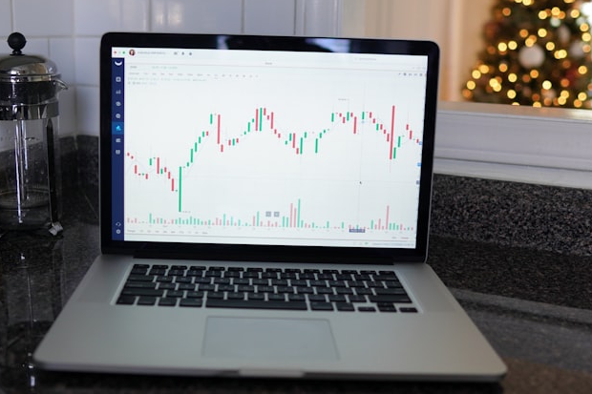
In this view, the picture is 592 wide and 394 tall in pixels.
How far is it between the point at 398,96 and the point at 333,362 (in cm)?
32

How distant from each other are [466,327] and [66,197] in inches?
28.1

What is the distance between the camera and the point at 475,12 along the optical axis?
209 inches

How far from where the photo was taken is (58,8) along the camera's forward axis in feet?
3.63

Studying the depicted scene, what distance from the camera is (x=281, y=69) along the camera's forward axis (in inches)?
29.4

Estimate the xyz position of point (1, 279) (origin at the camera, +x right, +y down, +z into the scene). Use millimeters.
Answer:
(-331, 94, 752)

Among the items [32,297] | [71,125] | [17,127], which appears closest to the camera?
[32,297]

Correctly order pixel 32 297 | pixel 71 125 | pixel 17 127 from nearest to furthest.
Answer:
pixel 32 297 < pixel 17 127 < pixel 71 125

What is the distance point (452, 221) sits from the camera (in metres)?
0.99

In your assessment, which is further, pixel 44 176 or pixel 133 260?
pixel 44 176

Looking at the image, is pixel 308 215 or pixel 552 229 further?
pixel 552 229

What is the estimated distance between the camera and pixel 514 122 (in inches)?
39.3

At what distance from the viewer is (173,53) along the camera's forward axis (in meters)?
0.73

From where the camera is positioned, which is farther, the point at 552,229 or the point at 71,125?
the point at 71,125

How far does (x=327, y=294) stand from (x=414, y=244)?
0.14 meters

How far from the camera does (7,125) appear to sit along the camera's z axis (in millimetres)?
929

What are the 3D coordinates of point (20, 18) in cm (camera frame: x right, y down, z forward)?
(-43, -28, 103)

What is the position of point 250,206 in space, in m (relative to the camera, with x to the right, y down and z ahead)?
(-0.05, 0.01, 0.76)

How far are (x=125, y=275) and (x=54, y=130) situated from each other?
0.34m

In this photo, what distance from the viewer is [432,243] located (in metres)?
0.96

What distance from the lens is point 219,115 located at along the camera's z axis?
750 millimetres

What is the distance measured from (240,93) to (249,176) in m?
0.09

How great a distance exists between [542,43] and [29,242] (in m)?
3.33
